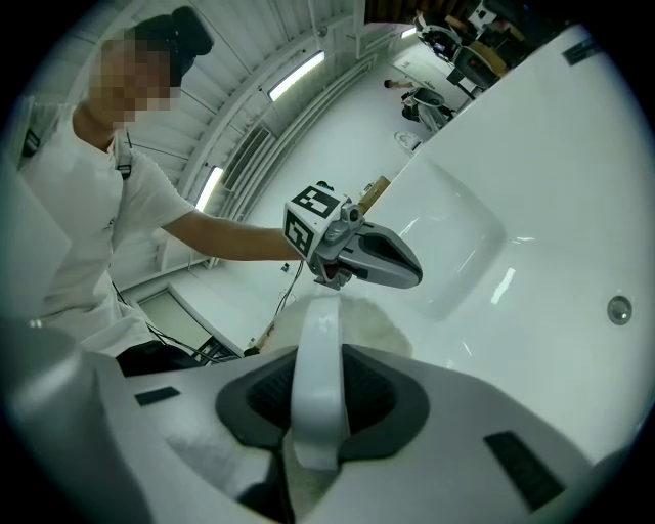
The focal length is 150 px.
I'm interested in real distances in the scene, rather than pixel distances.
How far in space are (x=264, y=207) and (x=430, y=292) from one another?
11.065 ft

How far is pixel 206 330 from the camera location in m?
2.301

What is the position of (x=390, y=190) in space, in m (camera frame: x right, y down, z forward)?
(0.278, -0.344, 0.622)

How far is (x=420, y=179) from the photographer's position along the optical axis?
561 millimetres

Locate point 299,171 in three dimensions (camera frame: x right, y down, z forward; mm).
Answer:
(-584, -1971, 2838)

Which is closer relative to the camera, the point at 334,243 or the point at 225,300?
the point at 334,243

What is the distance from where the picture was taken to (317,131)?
2608 millimetres

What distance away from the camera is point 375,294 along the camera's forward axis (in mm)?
594

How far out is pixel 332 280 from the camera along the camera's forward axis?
264mm

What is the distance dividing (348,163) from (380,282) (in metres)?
3.290

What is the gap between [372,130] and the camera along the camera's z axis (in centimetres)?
249.9

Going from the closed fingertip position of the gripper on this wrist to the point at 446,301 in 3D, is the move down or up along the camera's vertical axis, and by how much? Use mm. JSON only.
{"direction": "down", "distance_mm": 72}

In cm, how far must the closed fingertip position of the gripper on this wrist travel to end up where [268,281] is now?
360.2

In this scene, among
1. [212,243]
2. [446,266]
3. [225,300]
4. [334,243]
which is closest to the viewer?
[334,243]

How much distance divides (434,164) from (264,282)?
3.599 m

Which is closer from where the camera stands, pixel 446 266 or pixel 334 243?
pixel 334 243

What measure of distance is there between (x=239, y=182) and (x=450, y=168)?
317.2 cm

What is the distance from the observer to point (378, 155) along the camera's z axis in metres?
2.613

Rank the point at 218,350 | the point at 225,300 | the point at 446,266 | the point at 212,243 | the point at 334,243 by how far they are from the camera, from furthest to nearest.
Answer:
1. the point at 225,300
2. the point at 218,350
3. the point at 446,266
4. the point at 212,243
5. the point at 334,243

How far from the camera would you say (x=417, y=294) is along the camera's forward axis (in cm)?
55.8

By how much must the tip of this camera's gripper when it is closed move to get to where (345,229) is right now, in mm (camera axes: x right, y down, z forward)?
(32, -107, 108)

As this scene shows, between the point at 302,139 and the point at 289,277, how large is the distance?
2.995 meters

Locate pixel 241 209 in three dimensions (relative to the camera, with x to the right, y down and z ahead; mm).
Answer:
(-1773, -1198, 2812)

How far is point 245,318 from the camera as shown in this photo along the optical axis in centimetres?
283.7

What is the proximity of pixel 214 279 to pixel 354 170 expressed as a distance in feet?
12.435

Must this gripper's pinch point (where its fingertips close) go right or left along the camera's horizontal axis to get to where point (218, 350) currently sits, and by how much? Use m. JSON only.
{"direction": "left", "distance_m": 1.845}

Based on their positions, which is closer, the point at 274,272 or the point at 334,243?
the point at 334,243
